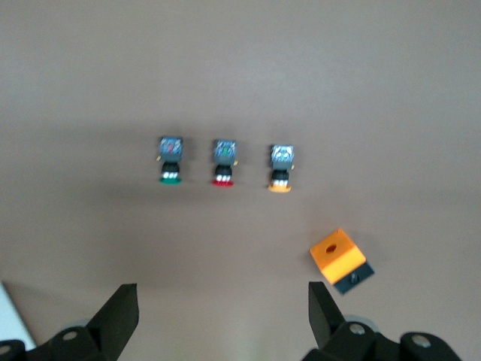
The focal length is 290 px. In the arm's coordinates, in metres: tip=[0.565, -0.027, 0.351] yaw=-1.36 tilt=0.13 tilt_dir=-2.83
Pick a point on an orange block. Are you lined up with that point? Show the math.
Orange block: pixel (336, 255)
Spot straight below the gripper: (231, 168)
Error right in the picture ~ 0.176 m
Error up in the picture ~ -0.144 m
Picture right, in the arm's axes = (cos(yaw), sin(yaw)) = (cos(-1.36), sin(-1.36)) = (0.209, -0.978)
Picture up, in the arm's axes = (-sin(yaw), cos(yaw)) = (0.978, 0.209)
Move = error right * picture right + error up * picture up = 0.176 * (0.209, -0.978) + (-0.144) * (0.978, 0.209) = (-0.104, -0.202) m
Target = tip + move = (0.565, -0.027) + (-0.104, -0.202) = (0.461, -0.229) m
Distance to move = sqrt((-0.104)**2 + (-0.202)**2) = 0.227 m
Lined up (within 0.02 m)? 0.227 >= 0.02, so no
